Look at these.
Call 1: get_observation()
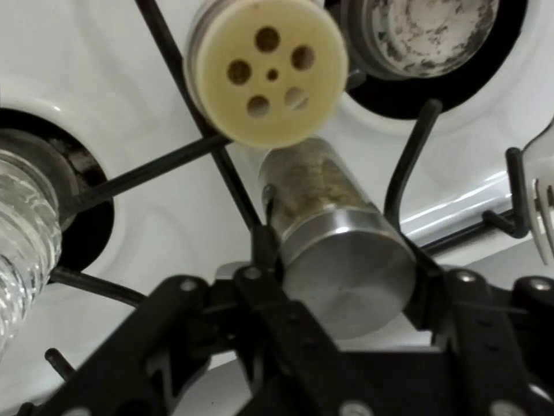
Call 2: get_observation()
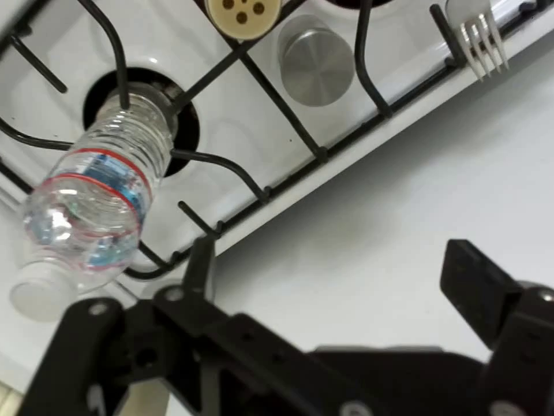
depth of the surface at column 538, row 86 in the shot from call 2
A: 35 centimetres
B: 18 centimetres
A
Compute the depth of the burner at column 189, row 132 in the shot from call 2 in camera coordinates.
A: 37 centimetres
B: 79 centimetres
A
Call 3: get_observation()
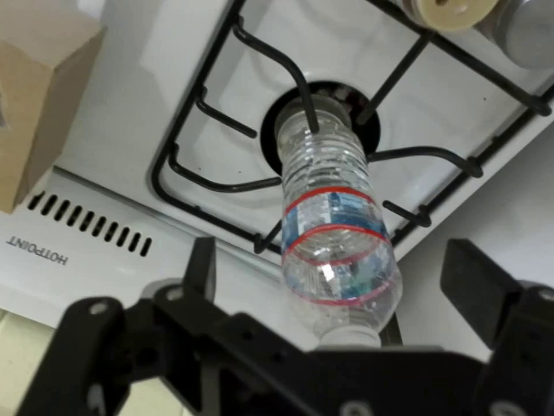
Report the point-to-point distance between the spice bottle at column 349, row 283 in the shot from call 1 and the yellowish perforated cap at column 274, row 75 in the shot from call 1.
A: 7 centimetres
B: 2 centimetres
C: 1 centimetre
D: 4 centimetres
A
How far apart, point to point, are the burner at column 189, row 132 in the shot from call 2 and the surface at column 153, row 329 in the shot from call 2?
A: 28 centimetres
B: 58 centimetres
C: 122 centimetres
A
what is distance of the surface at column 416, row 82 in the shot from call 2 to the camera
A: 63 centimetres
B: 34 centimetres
B
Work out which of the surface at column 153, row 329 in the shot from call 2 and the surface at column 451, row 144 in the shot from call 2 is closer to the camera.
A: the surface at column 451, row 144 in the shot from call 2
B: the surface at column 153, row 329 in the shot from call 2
B
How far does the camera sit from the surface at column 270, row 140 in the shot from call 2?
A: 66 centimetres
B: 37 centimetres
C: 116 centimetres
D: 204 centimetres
B
